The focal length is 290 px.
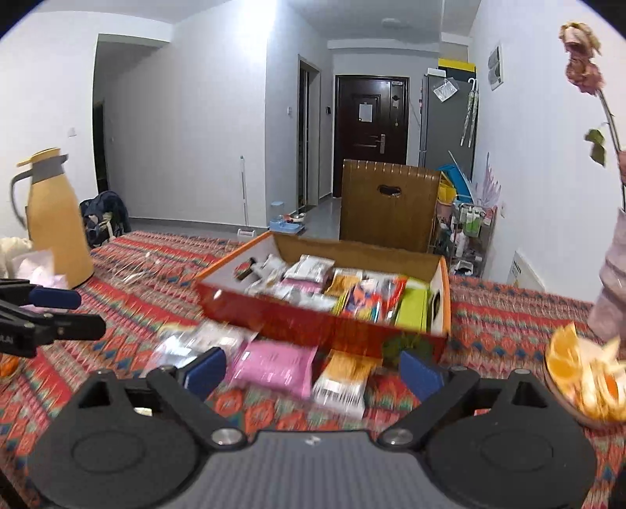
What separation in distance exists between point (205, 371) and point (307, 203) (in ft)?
13.525

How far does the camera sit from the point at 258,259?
0.511 m

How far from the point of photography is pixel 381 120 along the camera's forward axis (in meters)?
3.940

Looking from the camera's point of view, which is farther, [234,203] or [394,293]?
[234,203]

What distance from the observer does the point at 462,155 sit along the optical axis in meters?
2.378

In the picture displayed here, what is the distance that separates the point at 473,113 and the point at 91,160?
12.018 feet

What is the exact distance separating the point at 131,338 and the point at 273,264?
263 mm

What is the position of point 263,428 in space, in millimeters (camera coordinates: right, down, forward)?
(-49, 140, 253)

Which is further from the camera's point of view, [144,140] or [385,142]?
[385,142]

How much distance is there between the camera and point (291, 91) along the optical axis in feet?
9.051

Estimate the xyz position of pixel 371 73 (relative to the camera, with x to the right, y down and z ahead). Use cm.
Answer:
(88.5, -325.0, 359.0)

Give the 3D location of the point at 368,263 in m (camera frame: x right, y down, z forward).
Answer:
(0.095, -0.035, 0.509)

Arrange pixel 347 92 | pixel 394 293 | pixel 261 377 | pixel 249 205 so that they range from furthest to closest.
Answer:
pixel 347 92, pixel 249 205, pixel 394 293, pixel 261 377

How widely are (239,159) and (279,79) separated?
3.168 ft

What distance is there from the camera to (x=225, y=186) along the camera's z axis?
2853 mm

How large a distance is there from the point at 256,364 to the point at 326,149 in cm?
443.3

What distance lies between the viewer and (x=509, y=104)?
123.2 cm

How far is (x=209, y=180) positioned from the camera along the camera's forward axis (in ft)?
9.445

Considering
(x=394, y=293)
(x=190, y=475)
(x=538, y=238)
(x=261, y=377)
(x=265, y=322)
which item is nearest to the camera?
(x=190, y=475)

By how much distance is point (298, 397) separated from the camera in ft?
0.935

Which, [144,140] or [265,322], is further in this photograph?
[144,140]

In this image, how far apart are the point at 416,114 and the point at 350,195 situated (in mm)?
3689

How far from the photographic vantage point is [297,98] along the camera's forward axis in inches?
117.11
